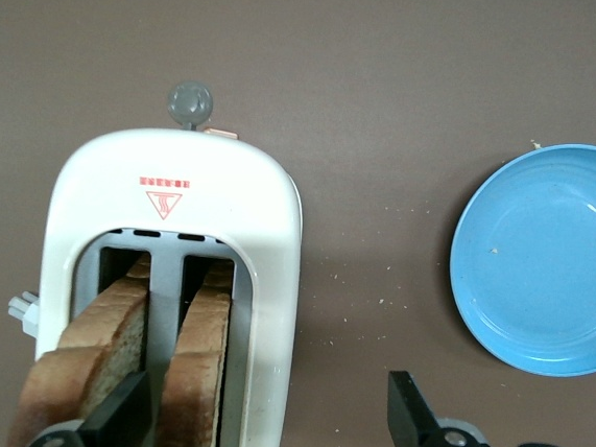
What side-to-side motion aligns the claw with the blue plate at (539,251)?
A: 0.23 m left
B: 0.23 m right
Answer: B
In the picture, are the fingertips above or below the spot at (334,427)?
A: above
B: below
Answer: A
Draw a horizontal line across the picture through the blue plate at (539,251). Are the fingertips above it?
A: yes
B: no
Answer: B
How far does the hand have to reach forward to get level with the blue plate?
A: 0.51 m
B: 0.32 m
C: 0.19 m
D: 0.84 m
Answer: C
